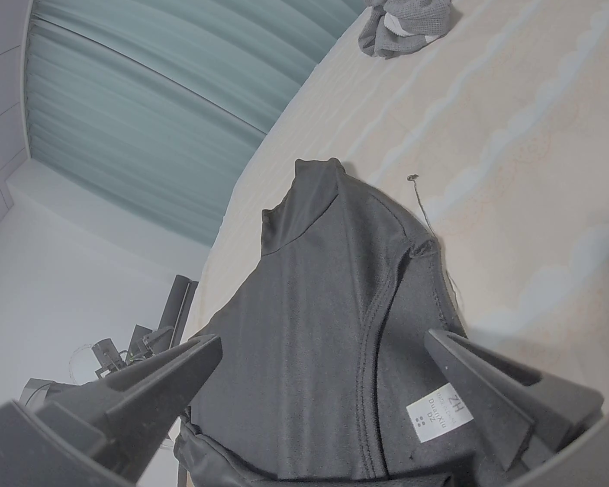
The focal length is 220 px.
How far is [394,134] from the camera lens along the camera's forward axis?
0.185 m

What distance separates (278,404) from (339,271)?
0.127 m

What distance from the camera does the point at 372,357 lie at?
120 millimetres

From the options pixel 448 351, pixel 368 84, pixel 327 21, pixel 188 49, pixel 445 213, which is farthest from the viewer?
pixel 188 49

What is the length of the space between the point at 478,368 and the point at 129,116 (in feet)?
7.306

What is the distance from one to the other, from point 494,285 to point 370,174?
0.144 metres

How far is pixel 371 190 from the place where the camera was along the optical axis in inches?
6.92

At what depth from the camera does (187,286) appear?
217.0cm

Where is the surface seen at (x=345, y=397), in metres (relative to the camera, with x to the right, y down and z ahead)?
(0.024, 0.096, 0.124)

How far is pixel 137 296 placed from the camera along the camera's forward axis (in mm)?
1932

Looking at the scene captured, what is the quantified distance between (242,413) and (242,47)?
5.320ft

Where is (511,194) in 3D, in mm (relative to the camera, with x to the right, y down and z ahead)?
(105, -23, 85)

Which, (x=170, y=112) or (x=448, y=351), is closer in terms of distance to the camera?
(x=448, y=351)

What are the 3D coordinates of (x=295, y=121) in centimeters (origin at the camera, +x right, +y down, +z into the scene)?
(-3.1, -39.0, 65.6)

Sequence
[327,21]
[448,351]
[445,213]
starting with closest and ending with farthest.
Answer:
[448,351] → [445,213] → [327,21]

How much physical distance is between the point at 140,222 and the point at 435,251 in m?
2.775

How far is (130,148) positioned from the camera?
1580mm

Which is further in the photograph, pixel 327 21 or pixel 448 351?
pixel 327 21

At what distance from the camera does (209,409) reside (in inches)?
12.36

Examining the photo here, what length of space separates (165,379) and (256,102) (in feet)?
5.307

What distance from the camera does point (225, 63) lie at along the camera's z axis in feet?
3.649

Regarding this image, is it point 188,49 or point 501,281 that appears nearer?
point 501,281

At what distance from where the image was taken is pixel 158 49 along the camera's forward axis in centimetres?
98.7
